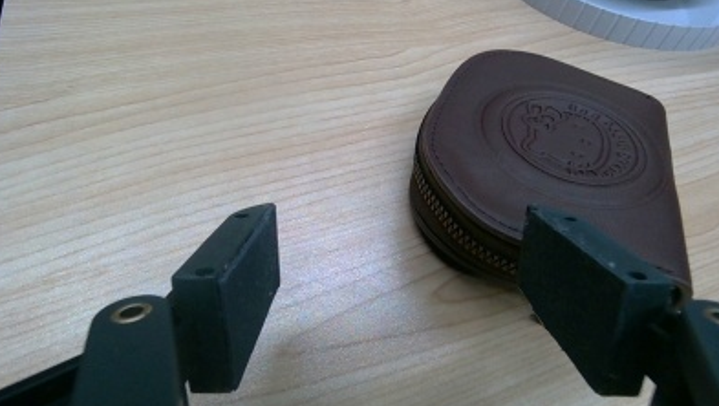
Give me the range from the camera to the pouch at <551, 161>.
Roughly 0.130 m from the viewpoint.

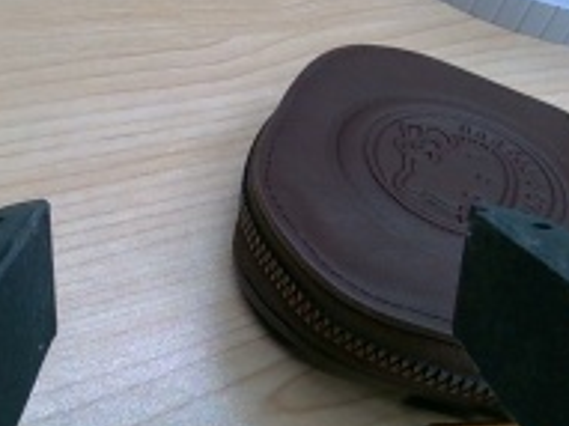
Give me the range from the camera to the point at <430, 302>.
Roughly 0.134 m from the viewpoint.

